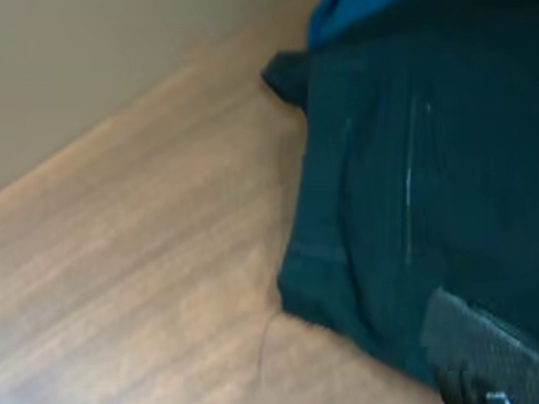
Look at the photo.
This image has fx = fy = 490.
Q: Please find the distance between the black garment at (x=493, y=152) and the gripper's fingertips. Reply in plain English.
A: Close to 11.5 inches.
